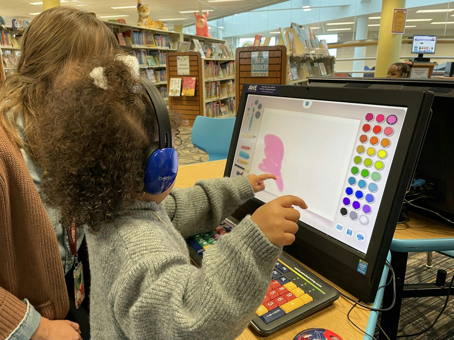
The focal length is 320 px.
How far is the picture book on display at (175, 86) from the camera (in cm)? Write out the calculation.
Edges: (175, 77), (174, 96)
Real size ≈ 28.6 cm
Size in pixels = √((175 − 174)² + (96 − 77)²) = 19 px
Distance = focal length × real size ÷ size in pixels = 320 × 28.6 ÷ 19 = 481.7 cm
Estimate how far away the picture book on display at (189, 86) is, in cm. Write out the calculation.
Edges: (189, 77), (187, 96)
Real size ≈ 28.6 cm
Size in pixels = √((189 − 187)² + (96 − 77)²) = 19 px
Distance = focal length × real size ÷ size in pixels = 320 × 28.6 ÷ 19 = 481.7 cm
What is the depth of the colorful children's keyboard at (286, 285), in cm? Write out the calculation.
Edges: (222, 220), (308, 316)
Real size ≈ 23.5 cm
Size in pixels = √((308 − 222)² + (316 − 220)²) = 129 px
Distance = focal length × real size ÷ size in pixels = 320 × 23.5 ÷ 129 = 58.3 cm
